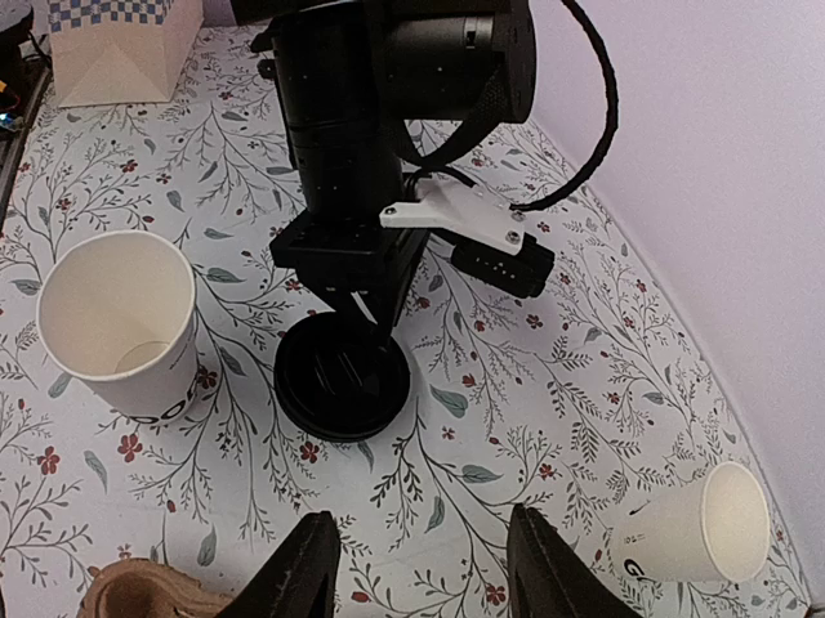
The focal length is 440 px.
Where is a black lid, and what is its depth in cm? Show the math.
Pixel: (342, 385)
Edges: (275, 377), (409, 377)
Span in the image = 409 − 275 = 134 px
Actual span ≈ 9.0 cm
Distance from the camera = focal length × actual span / span in the image = 440 × 9.0 / 134 = 29.6 cm
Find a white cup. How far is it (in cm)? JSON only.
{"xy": [705, 533], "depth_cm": 20.5}
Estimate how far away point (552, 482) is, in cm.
31.6
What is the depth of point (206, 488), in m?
0.24
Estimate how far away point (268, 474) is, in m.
0.26
